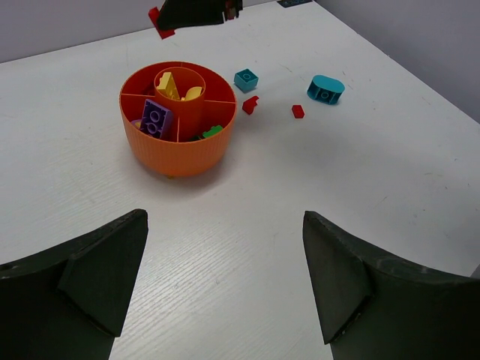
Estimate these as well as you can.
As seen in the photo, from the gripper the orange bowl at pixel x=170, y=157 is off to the left.
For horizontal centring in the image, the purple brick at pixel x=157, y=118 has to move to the right.
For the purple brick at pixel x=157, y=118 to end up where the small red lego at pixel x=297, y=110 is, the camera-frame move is 20.7cm right, 5.3cm up and 17.7cm forward.
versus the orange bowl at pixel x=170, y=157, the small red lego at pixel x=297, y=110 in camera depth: farther
